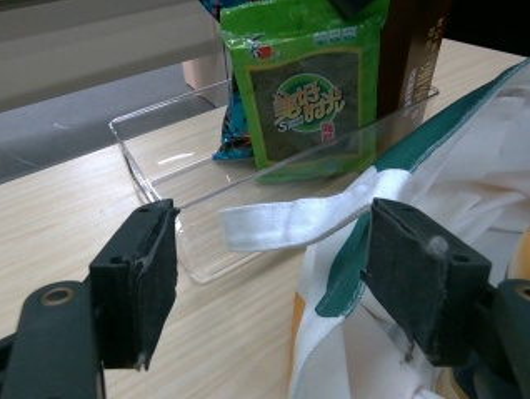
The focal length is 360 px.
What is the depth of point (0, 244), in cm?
32.9
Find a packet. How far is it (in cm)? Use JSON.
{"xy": [304, 90], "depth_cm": 28.2}
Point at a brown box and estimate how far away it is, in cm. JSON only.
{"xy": [409, 49], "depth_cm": 26.2}
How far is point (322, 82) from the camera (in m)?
0.276
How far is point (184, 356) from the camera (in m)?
0.235
